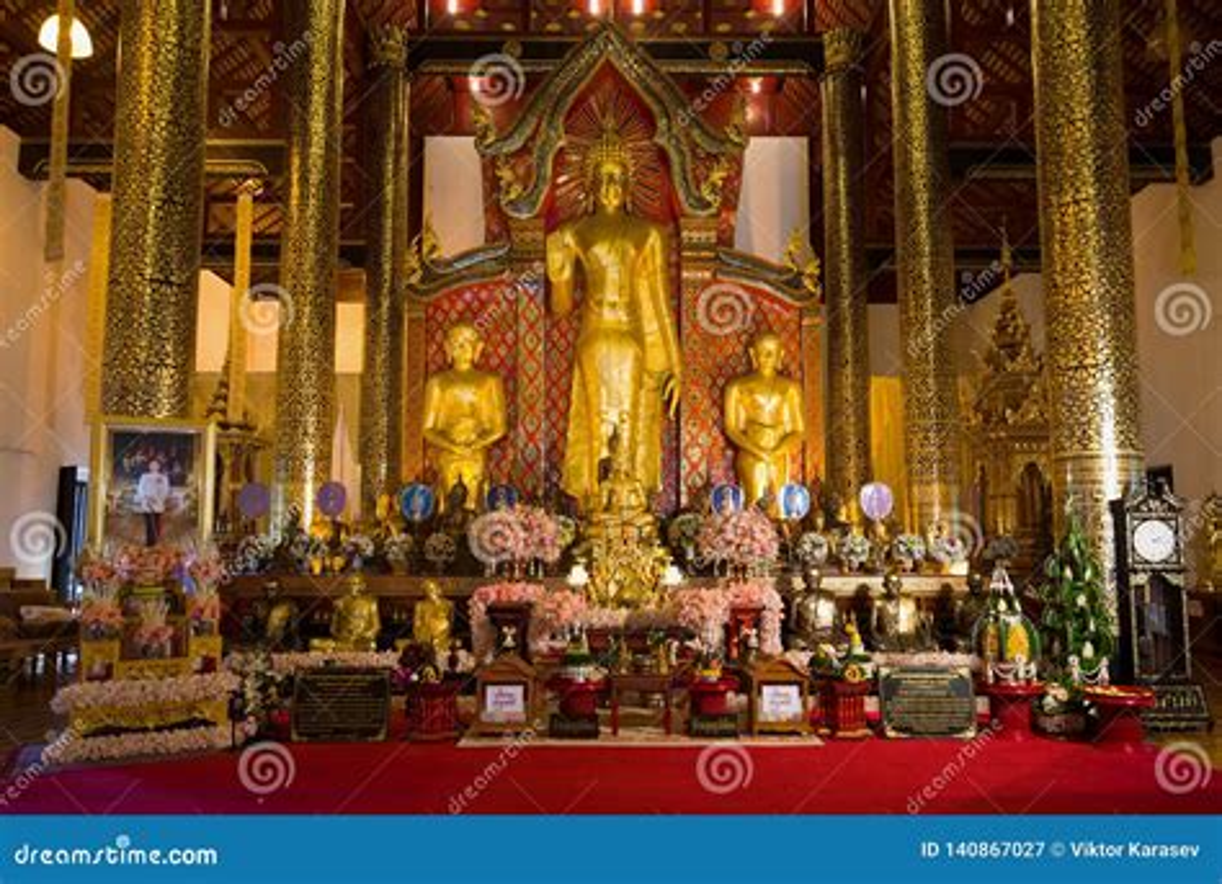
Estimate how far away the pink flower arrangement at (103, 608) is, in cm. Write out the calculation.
Opposite edges: (105, 585), (105, 637)
True size ≈ 26.7 cm
Size in the image = 637 - 585 = 52 px
Focal length ≈ 1080 px
Distance = focal length * true size / size in the image = 1080 * 26.7 / 52 = 554.5 cm
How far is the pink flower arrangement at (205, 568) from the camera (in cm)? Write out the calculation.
Opposite edges: (184, 570), (226, 570)
True size ≈ 22.6 cm
Size in the image = 226 - 184 = 42 px
Distance = focal length * true size / size in the image = 1080 * 22.6 / 42 = 581.1 cm
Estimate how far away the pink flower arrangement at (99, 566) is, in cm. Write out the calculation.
Opposite edges: (102, 548), (102, 589)
True size ≈ 21.0 cm
Size in the image = 589 - 548 = 41 px
Distance = focal length * true size / size in the image = 1080 * 21.0 / 41 = 553.2 cm
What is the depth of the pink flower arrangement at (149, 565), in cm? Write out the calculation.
Opposite edges: (114, 565), (183, 562)
True size ≈ 36.0 cm
Size in the image = sqrt((183 - 114)^2 + (565 - 562)^2) = 69 px
Distance = focal length * true size / size in the image = 1080 * 36.0 / 69 = 563.5 cm
